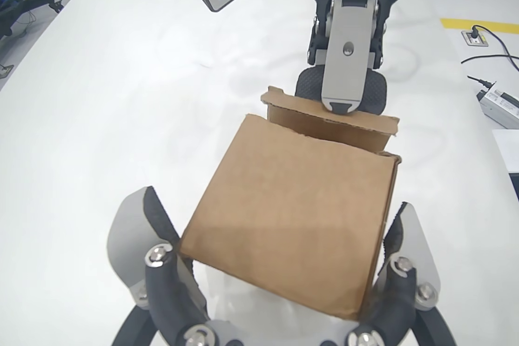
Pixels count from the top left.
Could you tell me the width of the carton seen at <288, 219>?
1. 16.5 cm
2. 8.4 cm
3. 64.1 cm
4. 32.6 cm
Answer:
2.
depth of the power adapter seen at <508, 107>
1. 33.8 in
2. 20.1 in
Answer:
1.
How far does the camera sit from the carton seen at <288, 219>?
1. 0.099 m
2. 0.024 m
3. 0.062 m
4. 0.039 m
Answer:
1.
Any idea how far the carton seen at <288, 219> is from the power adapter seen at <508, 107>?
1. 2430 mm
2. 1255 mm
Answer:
2.
